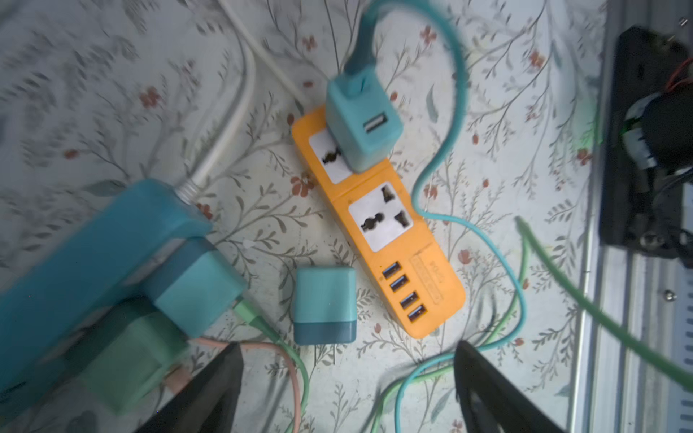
Do you know how wide the loose teal adapter @ <323, 303> is?
=> approximately 4.2 centimetres
At what distance from the camera does the orange strip @ <379, 224> appear?
=> approximately 16.1 centimetres
If you stretched a string from the blue power strip @ <93, 244> straight to the loose teal adapter @ <323, 303>, how long would it be?
=> approximately 12.3 centimetres
How far back from the lens is the teal charger @ <362, 128>?
=> approximately 11.7 centimetres
